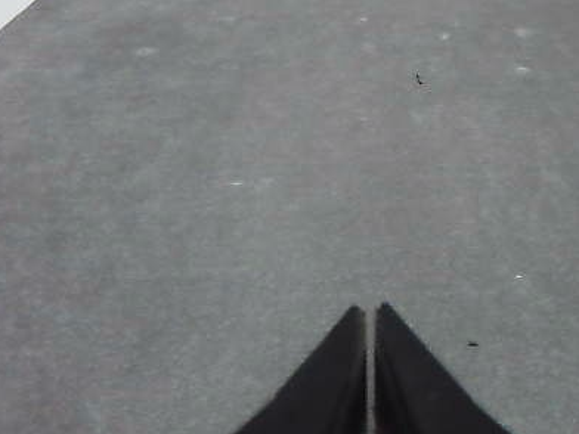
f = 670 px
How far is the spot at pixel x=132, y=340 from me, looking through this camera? That's 290 mm.
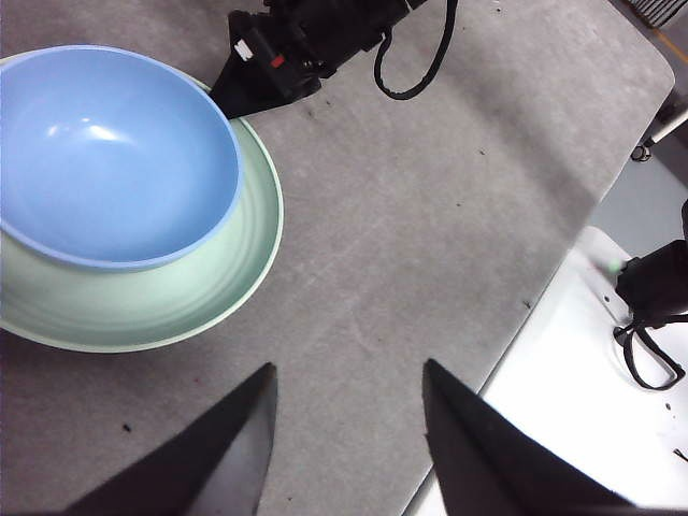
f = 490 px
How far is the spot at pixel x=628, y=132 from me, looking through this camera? That's 638 mm.
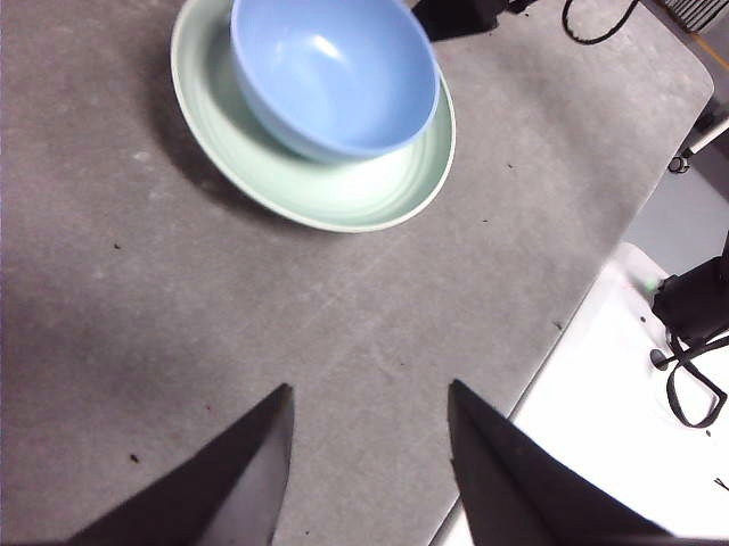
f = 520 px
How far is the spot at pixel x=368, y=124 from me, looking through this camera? That's 411 mm.
